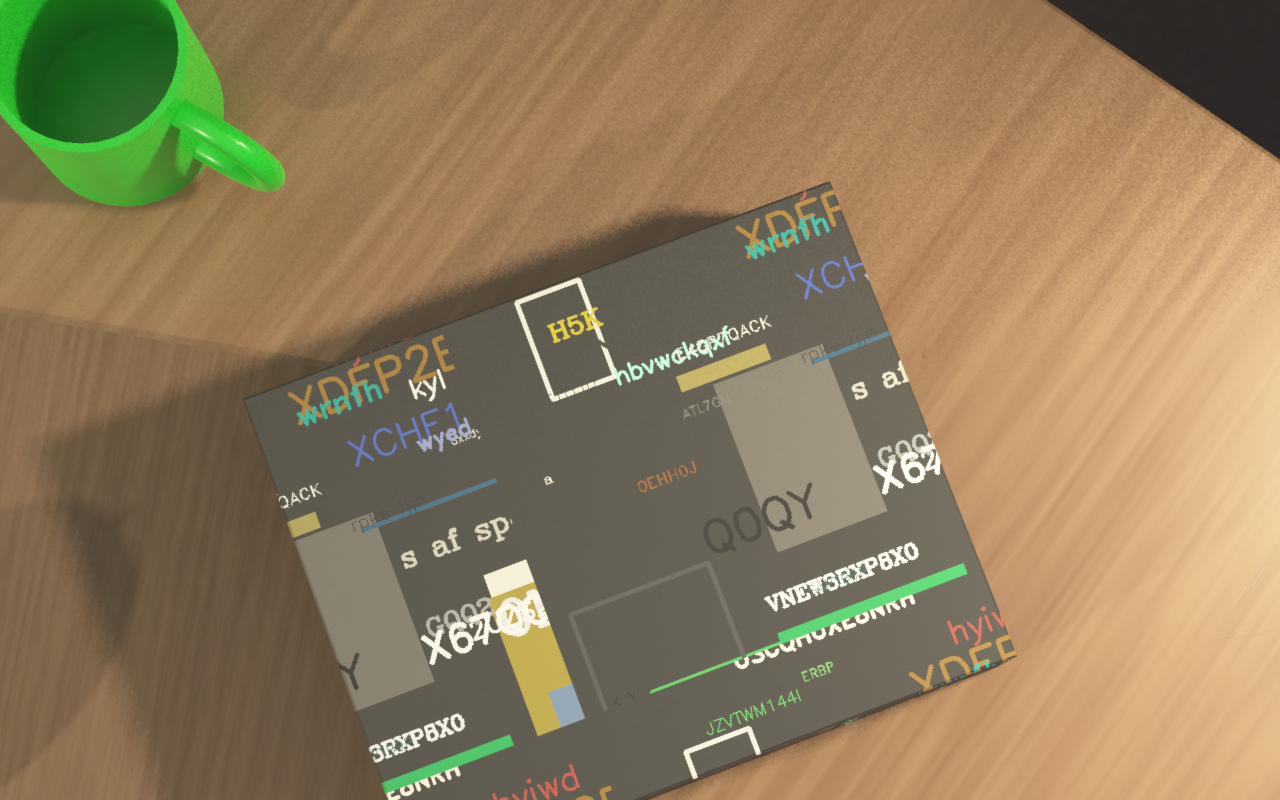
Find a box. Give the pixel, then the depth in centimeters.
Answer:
[632, 521], 102.7 centimeters

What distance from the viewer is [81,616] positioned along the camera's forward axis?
42.73 inches

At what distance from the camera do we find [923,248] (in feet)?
3.621

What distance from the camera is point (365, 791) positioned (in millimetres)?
1076

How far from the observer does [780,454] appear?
3.379 ft

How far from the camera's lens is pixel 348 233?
110.6 centimetres

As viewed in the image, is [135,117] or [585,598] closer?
[585,598]

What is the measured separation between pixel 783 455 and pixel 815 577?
42mm

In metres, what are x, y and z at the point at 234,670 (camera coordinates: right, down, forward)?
(-0.141, 0.094, 1.082)

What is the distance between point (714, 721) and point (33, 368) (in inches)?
10.92

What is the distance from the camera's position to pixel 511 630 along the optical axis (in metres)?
1.022

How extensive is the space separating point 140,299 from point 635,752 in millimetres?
247

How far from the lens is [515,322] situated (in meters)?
1.037

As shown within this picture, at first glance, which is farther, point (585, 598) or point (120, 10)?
point (120, 10)

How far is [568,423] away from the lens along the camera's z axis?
103.2 centimetres

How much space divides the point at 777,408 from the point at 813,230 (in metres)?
0.061

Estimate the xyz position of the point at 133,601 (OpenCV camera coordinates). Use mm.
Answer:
(-177, 70, 1086)
